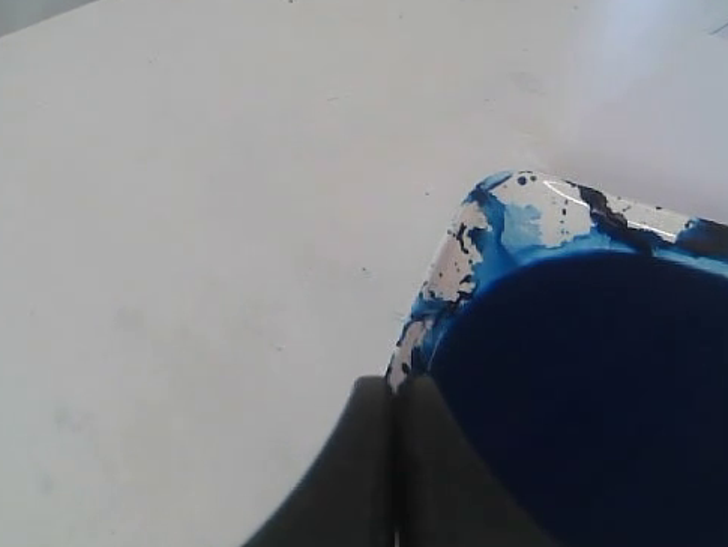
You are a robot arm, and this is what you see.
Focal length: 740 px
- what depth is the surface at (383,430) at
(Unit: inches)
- Approximately 4 inches.
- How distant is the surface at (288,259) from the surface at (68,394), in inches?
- Approximately 4 inches.
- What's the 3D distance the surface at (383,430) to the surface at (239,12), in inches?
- Approximately 16 inches.
